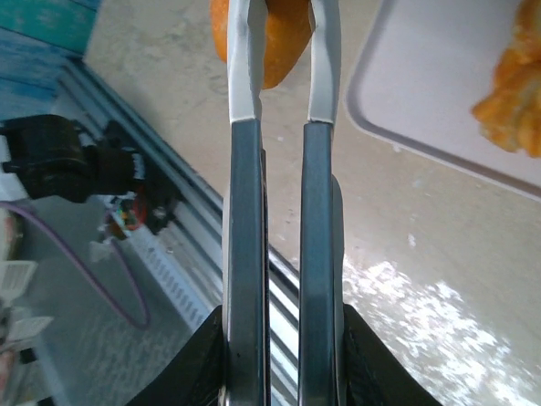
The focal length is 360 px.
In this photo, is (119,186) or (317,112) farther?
(119,186)

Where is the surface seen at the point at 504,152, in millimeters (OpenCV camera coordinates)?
(156, -34, 233)

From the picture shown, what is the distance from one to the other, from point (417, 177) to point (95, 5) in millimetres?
640

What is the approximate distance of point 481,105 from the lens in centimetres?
22.0

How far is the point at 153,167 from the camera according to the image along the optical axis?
46.6cm

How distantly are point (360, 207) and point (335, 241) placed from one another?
8.94 inches

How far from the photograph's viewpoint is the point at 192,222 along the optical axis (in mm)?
428

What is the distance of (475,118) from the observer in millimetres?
225

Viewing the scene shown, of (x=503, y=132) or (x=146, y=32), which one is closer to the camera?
(x=503, y=132)

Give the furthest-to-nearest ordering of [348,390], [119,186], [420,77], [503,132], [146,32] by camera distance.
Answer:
[146,32]
[119,186]
[420,77]
[503,132]
[348,390]

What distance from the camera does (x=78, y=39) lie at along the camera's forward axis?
2.106ft

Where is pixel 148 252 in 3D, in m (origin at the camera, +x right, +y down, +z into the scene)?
(-0.162, 0.065, 0.478)

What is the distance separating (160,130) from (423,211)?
0.344m

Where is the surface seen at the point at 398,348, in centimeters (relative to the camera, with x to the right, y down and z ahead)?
(10.0, 11.4, 27.7)

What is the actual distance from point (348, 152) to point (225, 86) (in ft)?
0.562

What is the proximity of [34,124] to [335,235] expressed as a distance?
41.3 centimetres

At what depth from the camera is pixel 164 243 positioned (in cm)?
45.6

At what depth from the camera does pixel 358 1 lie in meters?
0.301

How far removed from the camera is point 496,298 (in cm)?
23.7

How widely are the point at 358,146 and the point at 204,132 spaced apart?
0.194 metres

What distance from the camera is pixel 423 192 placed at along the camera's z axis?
10.50 inches

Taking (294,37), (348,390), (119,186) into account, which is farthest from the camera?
(119,186)
